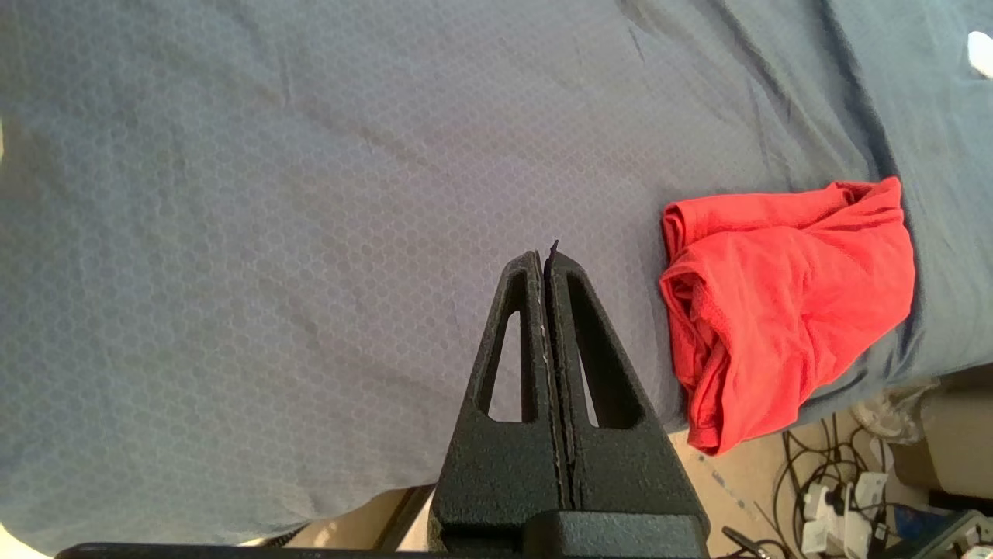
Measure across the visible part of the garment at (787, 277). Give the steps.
Real span ≈ 16.3 cm
Opposite edges: (773, 193), (809, 398)
Span in pixels = √((809 - 773)² + (398 - 193)²) = 208 px
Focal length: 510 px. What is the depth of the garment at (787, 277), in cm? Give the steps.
Depth = focal length · real span / span in pixels = 510 · 16.3 / 208 = 40.0 cm
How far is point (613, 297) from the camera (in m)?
0.332
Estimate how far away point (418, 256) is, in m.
0.266
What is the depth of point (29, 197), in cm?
20.7
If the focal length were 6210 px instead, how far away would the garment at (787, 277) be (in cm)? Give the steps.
Depth = focal length · real span / span in pixels = 6210 · 16.3 / 208 = 486.6 cm
